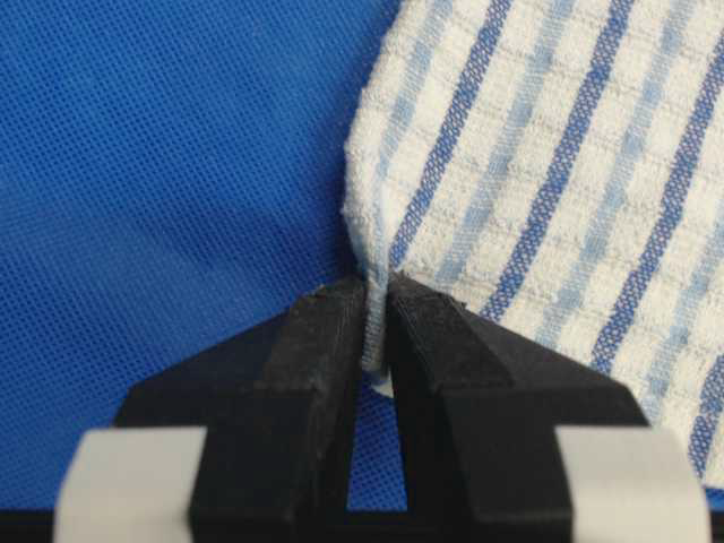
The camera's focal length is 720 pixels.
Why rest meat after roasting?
Resting lets the juices settle back through the meat, so less runs out when you carve it.
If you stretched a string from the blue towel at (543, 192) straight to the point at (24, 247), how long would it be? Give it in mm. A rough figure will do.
122
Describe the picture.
A gripper with black fingers is pinching the edge of a white cloth with light and dark blue stripes, above a blue woven-looking surface.
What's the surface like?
It's a bright blue, fabric-like surface with a fine textured pattern.
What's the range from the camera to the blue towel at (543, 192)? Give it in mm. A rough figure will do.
175
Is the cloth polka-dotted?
No, it's striped.
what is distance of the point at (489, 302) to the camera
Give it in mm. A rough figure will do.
173
